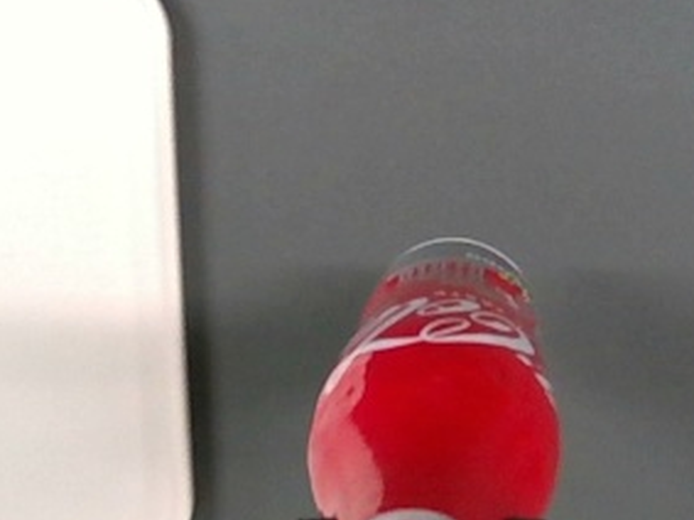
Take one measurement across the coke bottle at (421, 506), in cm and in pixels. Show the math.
True span ≈ 4.3 cm
Endpoints: (316, 502), (542, 512)
Span in pixels = √((542 - 316)² + (512 - 502)²) = 226 px
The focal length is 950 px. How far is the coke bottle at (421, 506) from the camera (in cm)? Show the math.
Depth = focal length · true span / span in pixels = 950 · 4.3 / 226 = 18.1 cm
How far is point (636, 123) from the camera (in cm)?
36.4
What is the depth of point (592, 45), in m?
0.36
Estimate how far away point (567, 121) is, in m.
0.36
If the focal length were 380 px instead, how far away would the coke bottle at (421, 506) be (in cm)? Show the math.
Depth = focal length · true span / span in pixels = 380 · 4.3 / 226 = 7.2 cm
